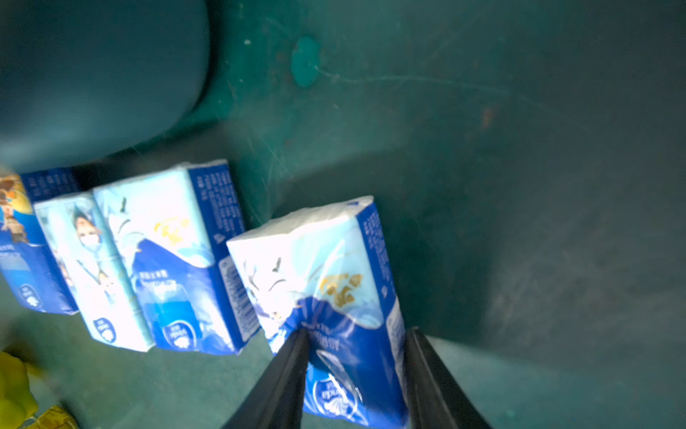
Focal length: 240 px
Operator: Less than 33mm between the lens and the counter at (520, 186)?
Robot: nope
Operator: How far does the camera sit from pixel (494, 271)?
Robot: 86mm
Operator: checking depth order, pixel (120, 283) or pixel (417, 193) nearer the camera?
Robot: pixel (417, 193)
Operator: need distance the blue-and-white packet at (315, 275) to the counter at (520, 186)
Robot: 72mm
